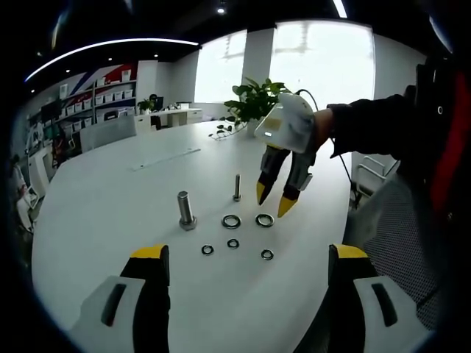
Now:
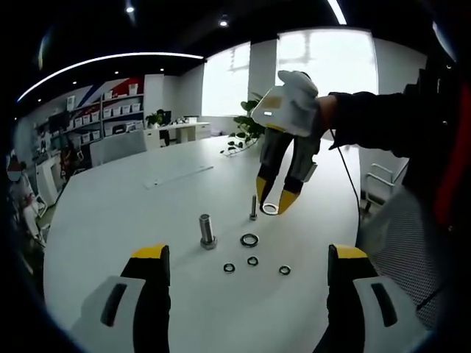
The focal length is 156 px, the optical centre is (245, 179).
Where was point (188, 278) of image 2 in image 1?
hidden
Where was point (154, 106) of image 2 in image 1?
[147, 91]
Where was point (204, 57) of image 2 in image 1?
[199, 44]
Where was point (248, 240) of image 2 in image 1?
[229, 222]
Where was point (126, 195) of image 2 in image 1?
[112, 178]
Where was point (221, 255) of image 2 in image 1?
[200, 236]
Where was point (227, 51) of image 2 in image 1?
[223, 39]
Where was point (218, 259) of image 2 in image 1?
[197, 241]
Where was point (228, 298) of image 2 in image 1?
[205, 282]
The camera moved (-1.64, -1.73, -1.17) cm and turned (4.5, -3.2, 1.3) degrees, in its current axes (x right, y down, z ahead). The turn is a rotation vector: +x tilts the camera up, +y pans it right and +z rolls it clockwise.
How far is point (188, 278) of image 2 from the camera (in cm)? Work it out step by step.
Same point in image 1: hidden, so can't triangulate
Depth by eye: about 19.5 cm
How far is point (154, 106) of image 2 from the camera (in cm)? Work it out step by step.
Same point in image 1: (147, 91)
Lens distortion: too large to triangulate
Depth by eye: about 401.6 cm
